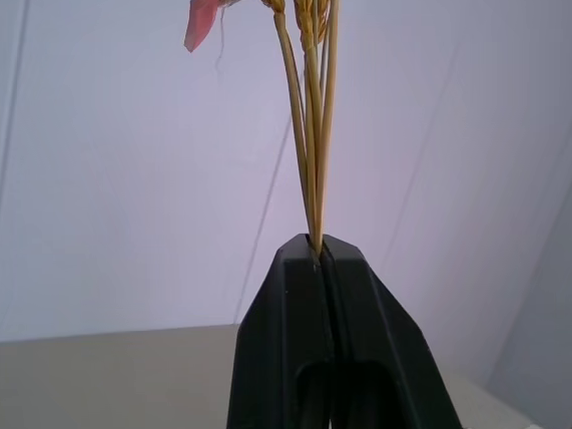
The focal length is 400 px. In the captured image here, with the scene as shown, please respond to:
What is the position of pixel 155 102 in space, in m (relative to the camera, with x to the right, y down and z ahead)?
(-0.177, -0.153, 0.534)

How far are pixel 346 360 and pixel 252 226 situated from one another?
646mm

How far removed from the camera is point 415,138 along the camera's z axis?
0.83m

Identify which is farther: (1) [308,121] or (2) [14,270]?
(2) [14,270]

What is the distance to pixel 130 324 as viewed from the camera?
0.62 m

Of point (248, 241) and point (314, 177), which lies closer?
point (314, 177)

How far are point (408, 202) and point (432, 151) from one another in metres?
0.12

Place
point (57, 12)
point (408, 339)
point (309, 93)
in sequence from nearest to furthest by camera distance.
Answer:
point (408, 339) < point (309, 93) < point (57, 12)

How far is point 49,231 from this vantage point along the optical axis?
506 millimetres

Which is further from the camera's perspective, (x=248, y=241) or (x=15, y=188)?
(x=248, y=241)

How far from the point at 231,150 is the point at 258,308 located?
0.58 meters

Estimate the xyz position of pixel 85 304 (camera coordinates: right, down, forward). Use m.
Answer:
(-0.293, 0.131, 0.564)

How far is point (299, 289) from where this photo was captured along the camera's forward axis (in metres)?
0.07

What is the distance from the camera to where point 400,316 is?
0.224 ft

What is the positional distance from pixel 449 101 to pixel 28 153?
0.77 metres

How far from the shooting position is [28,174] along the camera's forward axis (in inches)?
18.58

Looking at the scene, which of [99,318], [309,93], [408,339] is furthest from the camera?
[99,318]

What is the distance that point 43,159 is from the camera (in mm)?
476

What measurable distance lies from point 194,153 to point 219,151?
4.3 centimetres

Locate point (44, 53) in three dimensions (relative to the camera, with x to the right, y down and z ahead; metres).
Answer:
(-0.277, -0.185, 0.443)

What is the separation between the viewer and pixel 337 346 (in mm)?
66

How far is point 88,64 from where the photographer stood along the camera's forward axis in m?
0.47

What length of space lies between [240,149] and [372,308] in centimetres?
58.9
